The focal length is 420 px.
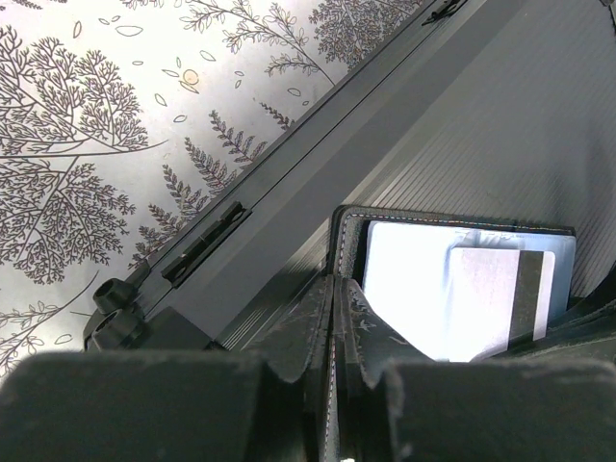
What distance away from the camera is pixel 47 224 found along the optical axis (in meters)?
0.193

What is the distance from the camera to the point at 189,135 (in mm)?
217

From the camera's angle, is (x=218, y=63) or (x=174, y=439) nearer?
(x=174, y=439)

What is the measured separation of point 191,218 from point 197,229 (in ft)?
0.091

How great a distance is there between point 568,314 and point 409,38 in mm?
167

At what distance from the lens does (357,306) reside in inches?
4.25

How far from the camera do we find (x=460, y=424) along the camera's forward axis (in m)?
0.029

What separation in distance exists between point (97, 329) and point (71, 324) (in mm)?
69

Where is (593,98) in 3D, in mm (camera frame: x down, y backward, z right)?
(-75, -220, 161)

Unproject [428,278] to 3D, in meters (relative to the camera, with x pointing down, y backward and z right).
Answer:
(0.019, -0.163, 0.049)

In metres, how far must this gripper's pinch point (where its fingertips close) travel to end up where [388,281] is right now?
0.021

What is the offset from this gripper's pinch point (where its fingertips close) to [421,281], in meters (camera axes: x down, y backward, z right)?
(0.000, -0.013, 0.035)

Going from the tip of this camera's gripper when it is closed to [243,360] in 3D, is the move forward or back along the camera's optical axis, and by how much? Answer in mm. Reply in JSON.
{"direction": "back", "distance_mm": 111}

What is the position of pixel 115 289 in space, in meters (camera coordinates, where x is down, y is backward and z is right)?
(0.024, -0.179, -0.080)

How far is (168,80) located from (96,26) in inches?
1.39

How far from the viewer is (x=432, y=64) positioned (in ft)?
0.562

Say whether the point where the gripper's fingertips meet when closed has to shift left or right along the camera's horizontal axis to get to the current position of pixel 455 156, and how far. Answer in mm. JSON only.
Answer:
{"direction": "right", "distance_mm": 53}

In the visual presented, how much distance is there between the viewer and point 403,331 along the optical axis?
161 mm

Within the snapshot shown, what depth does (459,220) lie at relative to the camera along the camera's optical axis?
17.6 cm

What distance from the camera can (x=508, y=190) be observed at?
19.2cm

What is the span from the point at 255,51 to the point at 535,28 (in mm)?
142

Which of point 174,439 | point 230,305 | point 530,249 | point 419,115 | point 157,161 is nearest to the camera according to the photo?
point 174,439

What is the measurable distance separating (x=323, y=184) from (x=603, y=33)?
0.194 meters

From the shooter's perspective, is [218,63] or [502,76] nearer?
[502,76]

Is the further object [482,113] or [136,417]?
[482,113]

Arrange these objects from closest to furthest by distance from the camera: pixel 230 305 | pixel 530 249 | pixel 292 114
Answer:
pixel 230 305 → pixel 530 249 → pixel 292 114

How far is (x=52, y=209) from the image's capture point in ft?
0.635
